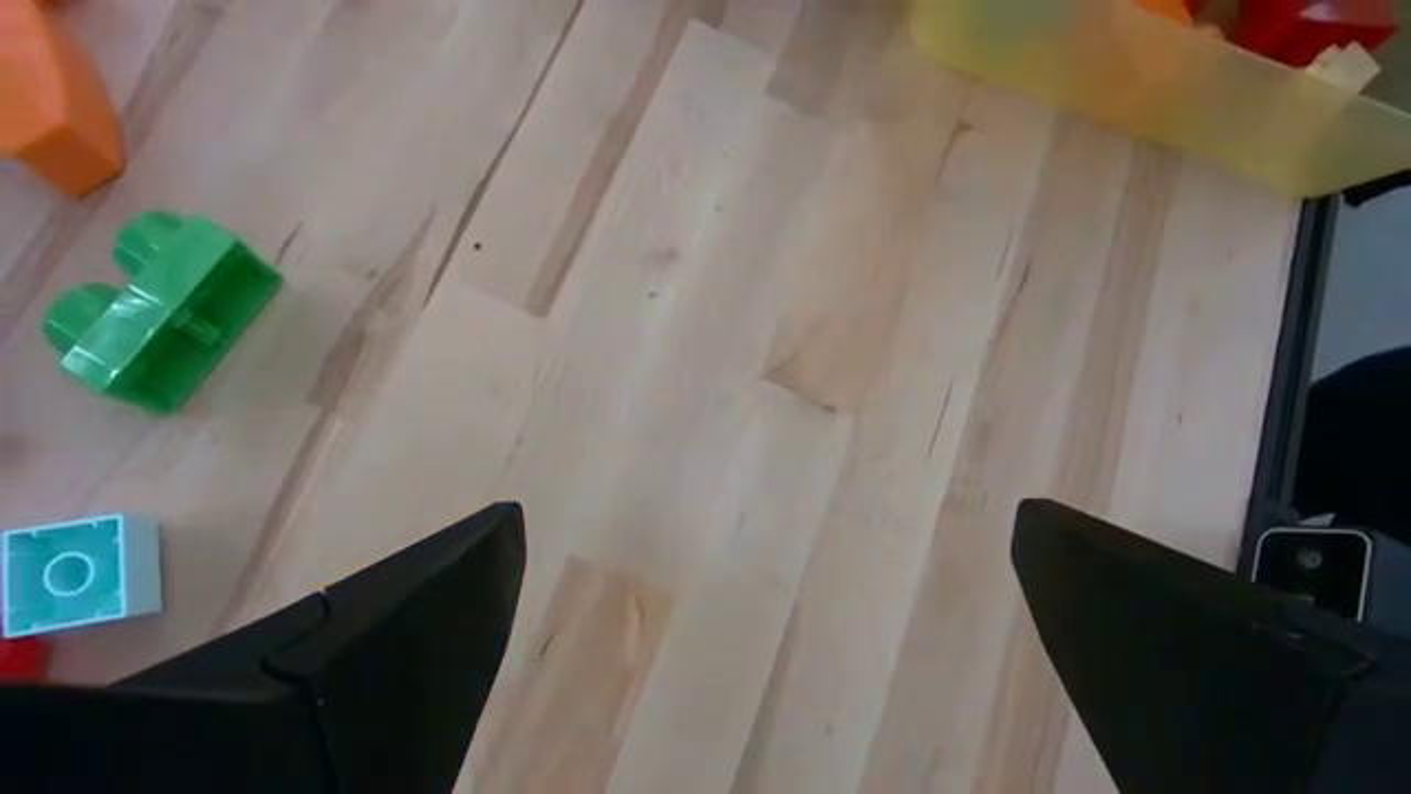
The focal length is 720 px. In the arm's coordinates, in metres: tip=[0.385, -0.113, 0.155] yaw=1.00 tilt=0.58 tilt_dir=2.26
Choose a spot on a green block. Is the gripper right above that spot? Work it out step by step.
Green block: at (144, 334)
Going straight down, the gripper lands at: (654, 540)
Offset right in the picture ~ -0.166 m
Offset up in the picture ~ 0.064 m
Picture right, in the arm's axes = (cos(yaw), sin(yaw)) = (cos(1.00), sin(1.00)) = (0.540, 0.841)
Picture up, in the arm's axes = (-sin(yaw), cos(yaw)) = (-0.841, 0.540)
Move = offset right * picture right + offset up * picture up = -0.166 * (0.540, 0.841) + 0.064 * (-0.841, 0.540) = (-0.143, -0.105) m
Goal = tip + move = (0.385, -0.113) + (-0.143, -0.105) = (0.242, -0.218) m
Length of the move = sqrt((-0.143)**2 + (-0.105)**2) = 0.177 m
Lined up (within 0.02 m)? 0.177 >= 0.02, so no
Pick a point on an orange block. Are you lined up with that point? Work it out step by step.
Orange block: at (60, 133)
Going straight down, the gripper lands at: (654, 540)
Offset right in the picture ~ -0.200 m
Offset up in the picture ~ 0.132 m
Picture right, in the arm's axes = (cos(yaw), sin(yaw)) = (cos(1.00), sin(1.00)) = (0.540, 0.841)
Picture up, in the arm's axes = (-sin(yaw), cos(yaw)) = (-0.841, 0.540)
Move = offset right * picture right + offset up * picture up = -0.200 * (0.540, 0.841) + 0.132 * (-0.841, 0.540) = (-0.219, -0.097) m
Goal = tip + move = (0.385, -0.113) + (-0.219, -0.097) = (0.166, -0.210) m
Length of the move = sqrt((-0.219)**2 + (-0.097)**2) = 0.240 m
Lined up (within 0.02 m)? 0.240 >= 0.02, so no
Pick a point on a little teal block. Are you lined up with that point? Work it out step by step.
Little teal block: at (80, 581)
Going straight down, the gripper lands at: (654, 540)
Offset right in the picture ~ -0.179 m
Offset up in the picture ~ -0.012 m
Picture right, in the arm's axes = (cos(yaw), sin(yaw)) = (cos(1.00), sin(1.00)) = (0.540, 0.841)
Picture up, in the arm's axes = (-sin(yaw), cos(yaw)) = (-0.841, 0.540)
Move = offset right * picture right + offset up * picture up = -0.179 * (0.540, 0.841) + (-0.012) * (-0.841, 0.540) = (-0.087, -0.157) m
Goal = tip + move = (0.385, -0.113) + (-0.087, -0.157) = (0.298, -0.270) m
Length of the move = sqrt((-0.087)**2 + (-0.157)**2) = 0.179 m
Lined up (within 0.02 m)? 0.179 >= 0.02, so no
